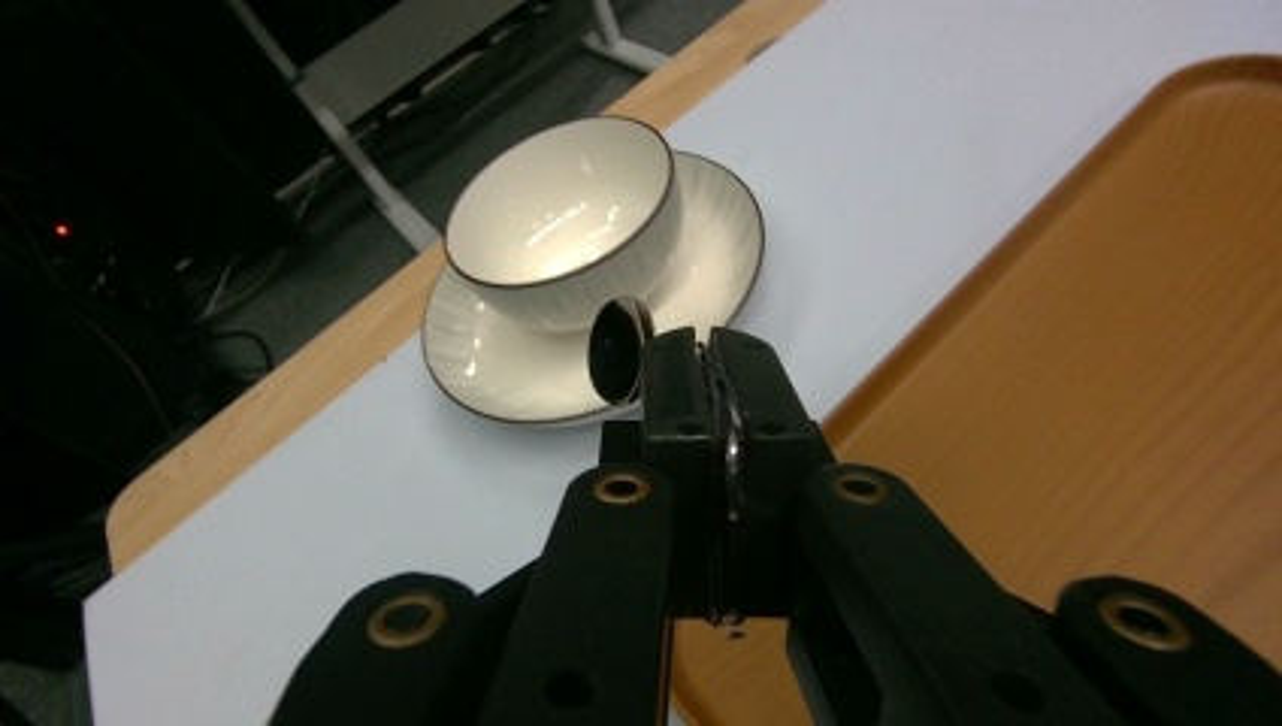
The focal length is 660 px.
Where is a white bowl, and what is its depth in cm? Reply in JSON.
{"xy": [560, 213], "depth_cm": 34.8}
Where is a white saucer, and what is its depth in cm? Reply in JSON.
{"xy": [709, 261], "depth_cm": 33.7}
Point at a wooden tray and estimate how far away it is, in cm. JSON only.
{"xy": [1090, 334], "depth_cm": 25.3}
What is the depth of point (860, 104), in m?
0.386
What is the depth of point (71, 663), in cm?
115.6
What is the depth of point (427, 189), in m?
1.755
